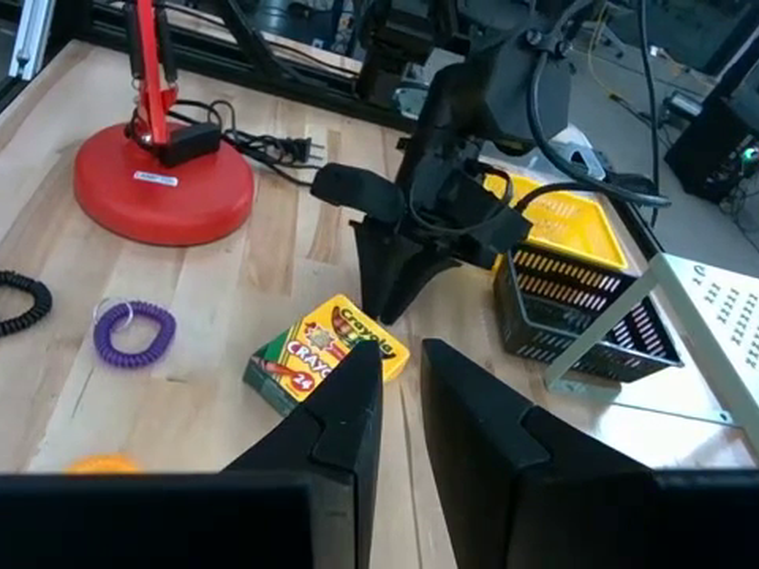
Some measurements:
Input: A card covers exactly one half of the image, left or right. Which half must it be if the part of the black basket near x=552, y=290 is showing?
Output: left
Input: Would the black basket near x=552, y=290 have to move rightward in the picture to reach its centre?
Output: no
